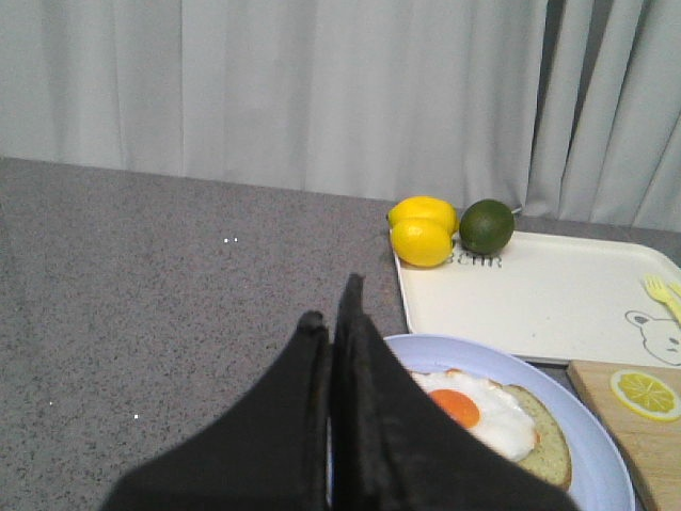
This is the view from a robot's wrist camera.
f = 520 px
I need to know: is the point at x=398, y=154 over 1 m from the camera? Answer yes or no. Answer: no
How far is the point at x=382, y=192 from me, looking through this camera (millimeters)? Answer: The camera is 814 mm from the point at x=382, y=192.
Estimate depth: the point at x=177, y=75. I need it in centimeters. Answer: 72.0 cm or so.
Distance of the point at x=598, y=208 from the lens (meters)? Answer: Approximately 0.819 m.
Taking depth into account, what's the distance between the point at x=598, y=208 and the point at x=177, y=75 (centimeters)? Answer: About 66.0 cm.
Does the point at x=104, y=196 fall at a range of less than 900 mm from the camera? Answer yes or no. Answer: yes
